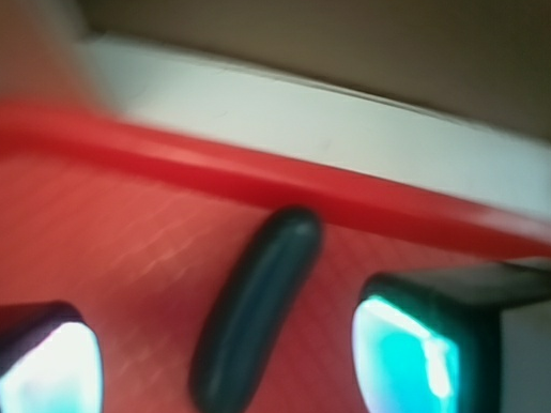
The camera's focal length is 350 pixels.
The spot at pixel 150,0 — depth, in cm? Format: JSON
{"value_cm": 12.1}
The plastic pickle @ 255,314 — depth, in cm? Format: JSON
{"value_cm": 11.6}
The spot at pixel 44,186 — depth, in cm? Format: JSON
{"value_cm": 12.0}
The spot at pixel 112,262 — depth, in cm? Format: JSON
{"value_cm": 12.1}
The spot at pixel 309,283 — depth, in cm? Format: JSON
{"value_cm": 13.5}
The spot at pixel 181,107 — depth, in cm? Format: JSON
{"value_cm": 13.8}
